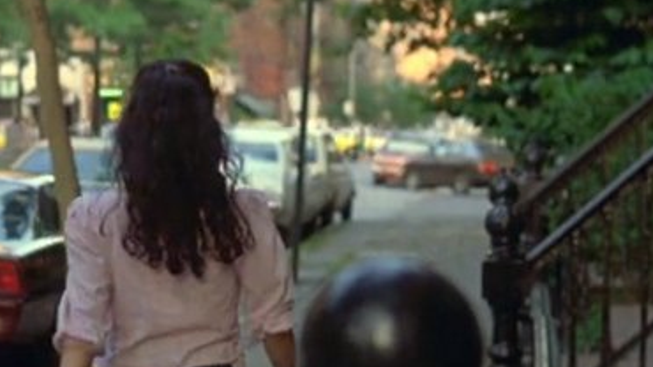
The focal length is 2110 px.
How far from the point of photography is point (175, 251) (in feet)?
17.3

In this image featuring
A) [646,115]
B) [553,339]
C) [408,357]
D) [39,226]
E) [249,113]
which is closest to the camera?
[408,357]

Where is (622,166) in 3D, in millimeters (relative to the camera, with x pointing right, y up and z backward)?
(1558, 89, -11286)

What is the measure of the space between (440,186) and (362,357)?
59032 mm

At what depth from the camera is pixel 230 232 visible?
17.6 ft

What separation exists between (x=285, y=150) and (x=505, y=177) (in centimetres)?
2308

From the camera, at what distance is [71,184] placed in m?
11.9

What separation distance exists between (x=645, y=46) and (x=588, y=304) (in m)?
5.00

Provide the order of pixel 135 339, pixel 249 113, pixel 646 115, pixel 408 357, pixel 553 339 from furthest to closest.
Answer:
1. pixel 249 113
2. pixel 646 115
3. pixel 553 339
4. pixel 135 339
5. pixel 408 357

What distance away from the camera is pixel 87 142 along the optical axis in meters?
26.5

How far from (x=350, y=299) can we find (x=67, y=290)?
136 inches

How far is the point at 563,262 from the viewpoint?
728cm

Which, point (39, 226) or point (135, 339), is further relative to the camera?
point (39, 226)

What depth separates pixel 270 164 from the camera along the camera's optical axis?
29.7m

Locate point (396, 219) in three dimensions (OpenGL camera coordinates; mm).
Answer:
(1270, -662, -38763)

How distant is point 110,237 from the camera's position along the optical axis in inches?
209

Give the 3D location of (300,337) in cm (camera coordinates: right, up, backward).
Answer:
(-3, -16, -215)

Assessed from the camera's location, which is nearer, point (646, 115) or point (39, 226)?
point (646, 115)

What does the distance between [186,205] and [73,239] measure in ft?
1.02

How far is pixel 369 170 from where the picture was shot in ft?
262

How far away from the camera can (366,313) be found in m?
2.00

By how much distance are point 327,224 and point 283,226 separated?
283 inches

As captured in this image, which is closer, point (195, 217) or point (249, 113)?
point (195, 217)
